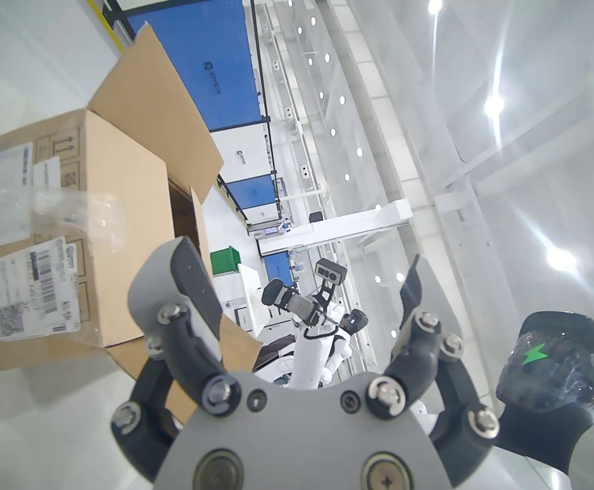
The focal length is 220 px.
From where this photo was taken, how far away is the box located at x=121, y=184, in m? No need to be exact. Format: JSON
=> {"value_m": 0.2}
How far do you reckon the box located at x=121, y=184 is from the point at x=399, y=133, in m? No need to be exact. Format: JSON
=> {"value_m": 5.7}
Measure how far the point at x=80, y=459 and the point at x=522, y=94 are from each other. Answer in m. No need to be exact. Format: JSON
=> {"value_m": 4.9}
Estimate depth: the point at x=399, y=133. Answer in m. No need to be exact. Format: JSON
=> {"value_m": 4.9}
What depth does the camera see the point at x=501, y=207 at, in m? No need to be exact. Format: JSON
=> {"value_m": 3.6}
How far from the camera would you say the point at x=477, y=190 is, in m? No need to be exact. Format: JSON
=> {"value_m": 3.9}
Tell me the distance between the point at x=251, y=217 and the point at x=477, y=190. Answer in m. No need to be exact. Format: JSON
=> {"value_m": 5.0}
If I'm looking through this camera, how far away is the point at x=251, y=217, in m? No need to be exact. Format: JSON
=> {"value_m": 5.9}
